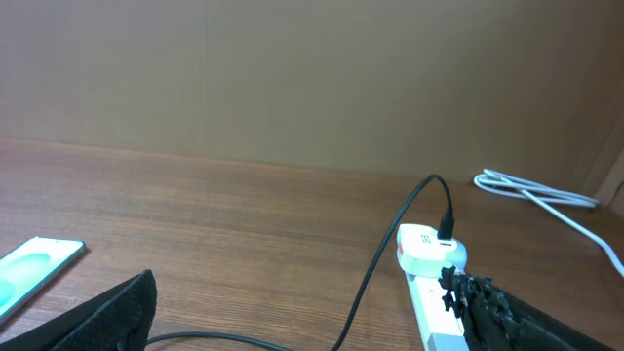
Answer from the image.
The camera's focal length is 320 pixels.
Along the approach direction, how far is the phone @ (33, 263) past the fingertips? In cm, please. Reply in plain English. 18.8 centimetres or so.
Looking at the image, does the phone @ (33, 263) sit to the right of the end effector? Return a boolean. false
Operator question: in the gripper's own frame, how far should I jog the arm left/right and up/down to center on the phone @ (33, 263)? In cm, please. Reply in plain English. The gripper should go 29.2 centimetres left and 15.2 centimetres down.
